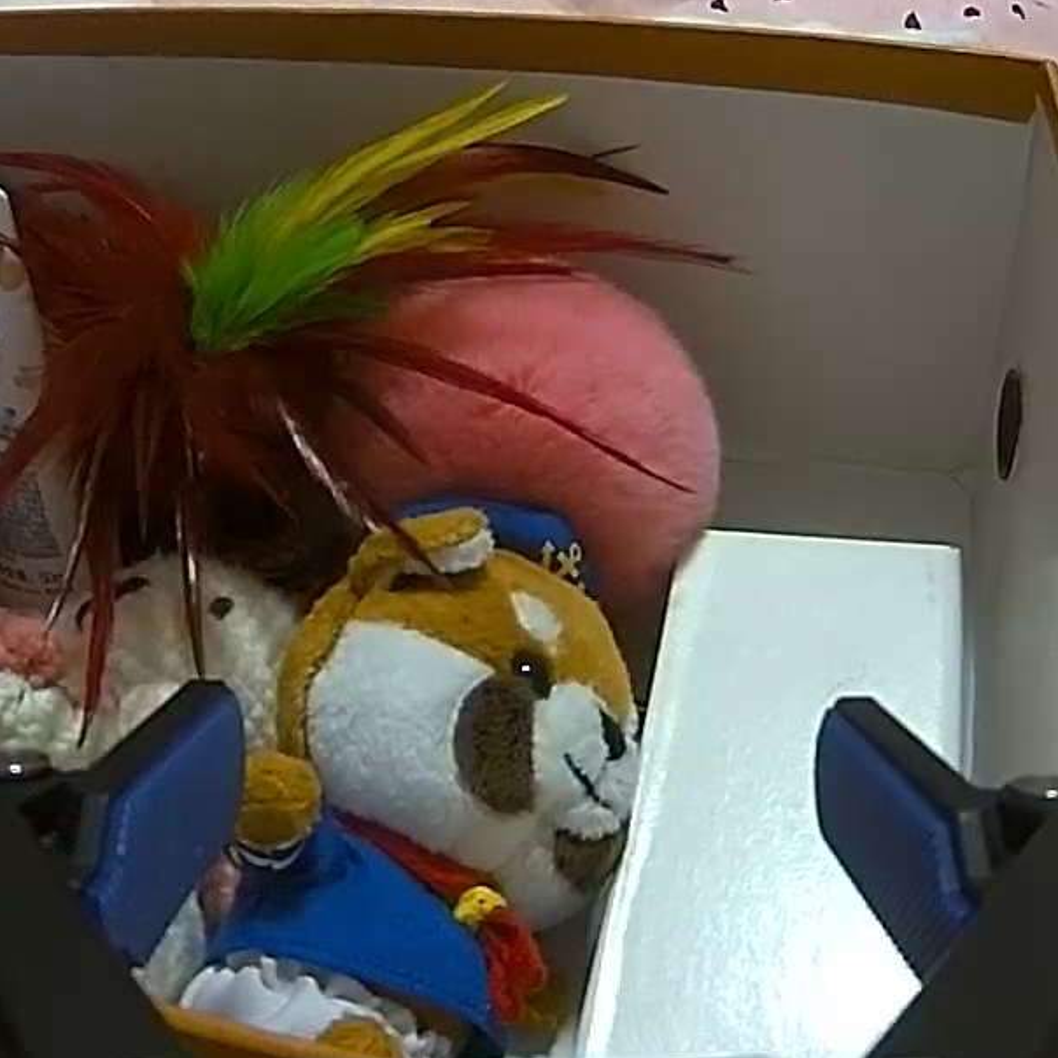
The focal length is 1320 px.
> Quick check: width of the plush dog at (489,738)?
[A] 0.06 m
[B] 0.11 m
[C] 0.03 m
[D] 0.19 m
A
> Tell which is farther away: the plush dog at (489,738) or the pink pompom at (568,391).
[A] the plush dog
[B] the pink pompom
B
